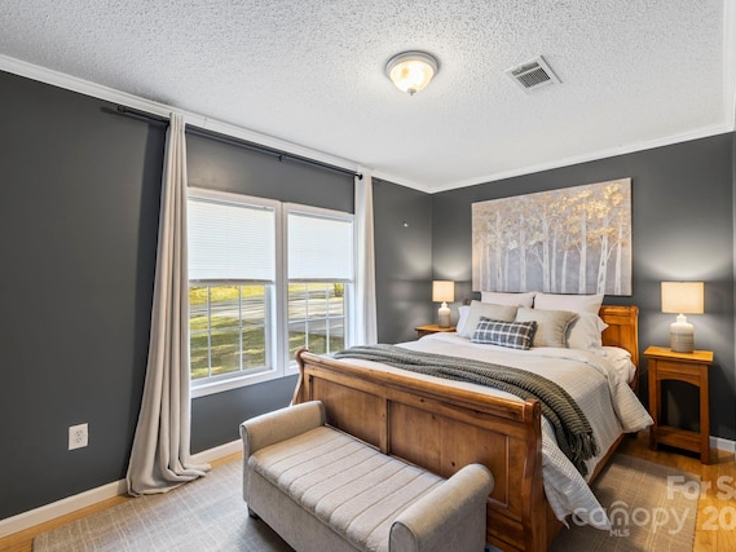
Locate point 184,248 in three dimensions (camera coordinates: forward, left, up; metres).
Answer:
(2.63, 1.28, 0.19)

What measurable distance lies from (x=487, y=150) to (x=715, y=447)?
308 cm

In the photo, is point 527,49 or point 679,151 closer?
point 527,49

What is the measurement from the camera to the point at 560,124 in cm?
281

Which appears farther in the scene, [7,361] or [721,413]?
[721,413]

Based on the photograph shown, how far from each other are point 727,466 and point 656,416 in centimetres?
48

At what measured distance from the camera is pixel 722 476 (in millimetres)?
2332

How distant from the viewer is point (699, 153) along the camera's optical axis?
2.84 meters

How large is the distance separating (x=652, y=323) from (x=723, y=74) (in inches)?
76.2

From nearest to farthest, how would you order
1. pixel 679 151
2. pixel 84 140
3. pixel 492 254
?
pixel 84 140 → pixel 679 151 → pixel 492 254

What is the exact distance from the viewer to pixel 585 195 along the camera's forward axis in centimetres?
341

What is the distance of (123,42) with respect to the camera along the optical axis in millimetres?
1960

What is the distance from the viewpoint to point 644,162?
10.2 ft

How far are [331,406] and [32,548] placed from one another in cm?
164

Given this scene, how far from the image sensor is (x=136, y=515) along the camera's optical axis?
2.21 m

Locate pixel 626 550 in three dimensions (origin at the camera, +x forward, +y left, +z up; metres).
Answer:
(1.74, -1.28, -1.36)

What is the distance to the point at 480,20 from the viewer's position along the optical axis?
1.70 m

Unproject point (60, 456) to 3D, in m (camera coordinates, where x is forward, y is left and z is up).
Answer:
(2.26, 1.82, -1.07)

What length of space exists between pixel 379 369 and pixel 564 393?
1049 millimetres

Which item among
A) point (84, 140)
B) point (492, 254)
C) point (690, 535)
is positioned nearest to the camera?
point (690, 535)

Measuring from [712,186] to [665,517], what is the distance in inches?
97.8

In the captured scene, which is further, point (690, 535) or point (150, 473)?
point (150, 473)

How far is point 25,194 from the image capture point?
7.15 ft
